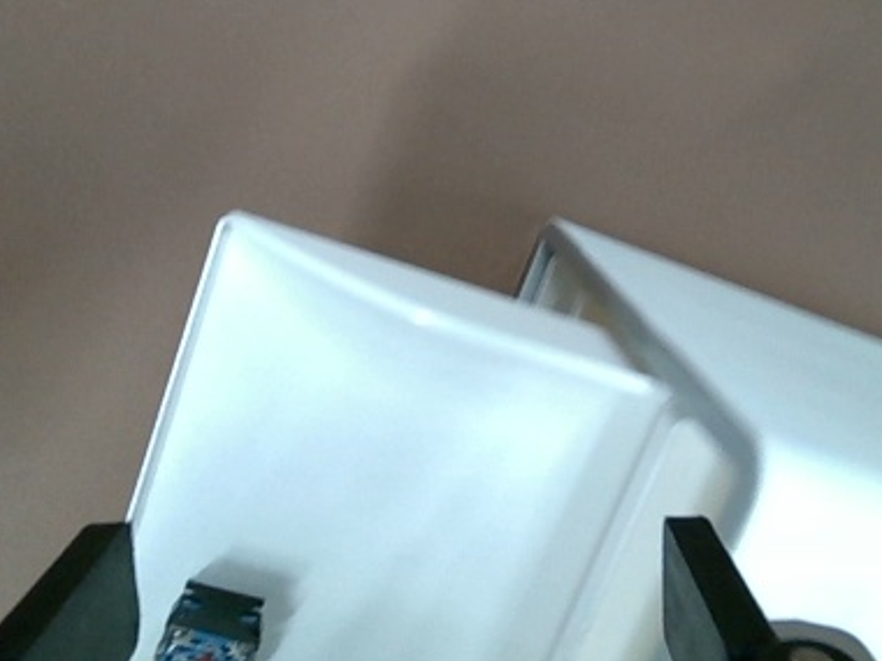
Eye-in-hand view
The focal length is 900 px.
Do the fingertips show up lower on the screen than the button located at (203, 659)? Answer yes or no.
No.
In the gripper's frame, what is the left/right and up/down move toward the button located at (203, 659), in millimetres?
Left 83 mm, then down 128 mm.
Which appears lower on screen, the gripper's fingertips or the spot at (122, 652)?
The spot at (122, 652).
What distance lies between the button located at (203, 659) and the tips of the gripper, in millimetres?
Approximately 219 mm.
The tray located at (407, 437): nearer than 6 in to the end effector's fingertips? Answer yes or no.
No.
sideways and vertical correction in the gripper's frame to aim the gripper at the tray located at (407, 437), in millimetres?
Left 7 mm, then down 51 mm.
